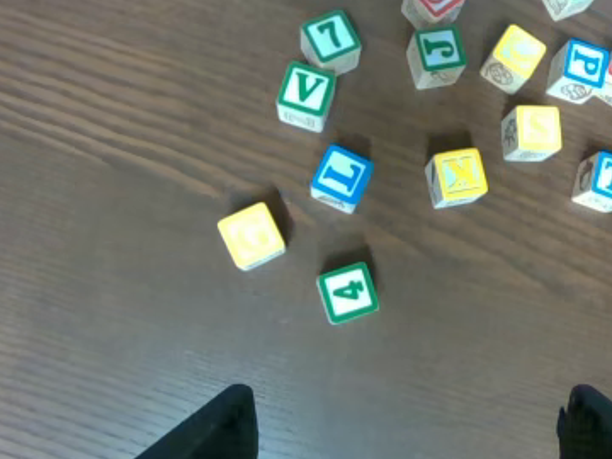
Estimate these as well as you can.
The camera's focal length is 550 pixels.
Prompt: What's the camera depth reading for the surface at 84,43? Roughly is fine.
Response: about 39 cm

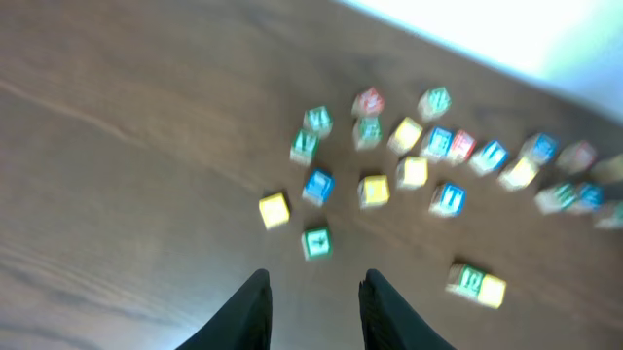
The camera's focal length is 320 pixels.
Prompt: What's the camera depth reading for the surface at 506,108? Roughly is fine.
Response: about 51 cm

